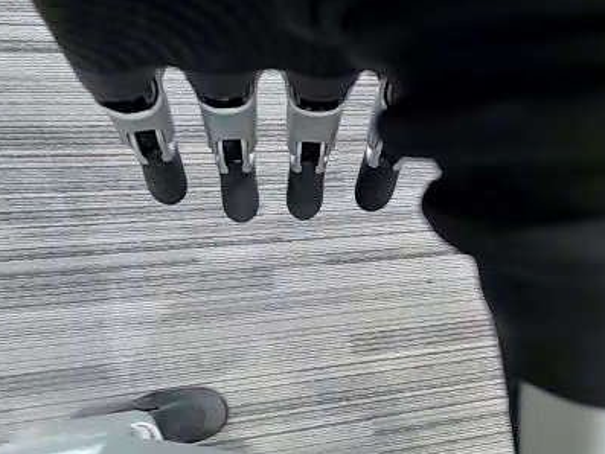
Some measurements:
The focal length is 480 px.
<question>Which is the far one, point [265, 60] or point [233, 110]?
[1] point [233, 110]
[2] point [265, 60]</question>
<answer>1</answer>
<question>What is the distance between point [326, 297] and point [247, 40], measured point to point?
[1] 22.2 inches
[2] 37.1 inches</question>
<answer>1</answer>
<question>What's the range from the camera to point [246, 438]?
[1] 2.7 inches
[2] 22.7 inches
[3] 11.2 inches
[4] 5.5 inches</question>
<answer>2</answer>
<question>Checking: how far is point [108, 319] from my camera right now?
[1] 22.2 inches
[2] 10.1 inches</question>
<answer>1</answer>
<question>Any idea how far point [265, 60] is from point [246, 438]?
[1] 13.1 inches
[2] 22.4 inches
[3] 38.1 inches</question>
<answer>2</answer>
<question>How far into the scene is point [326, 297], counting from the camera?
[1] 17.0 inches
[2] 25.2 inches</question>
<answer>2</answer>
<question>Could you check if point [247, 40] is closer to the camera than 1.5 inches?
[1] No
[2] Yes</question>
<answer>1</answer>
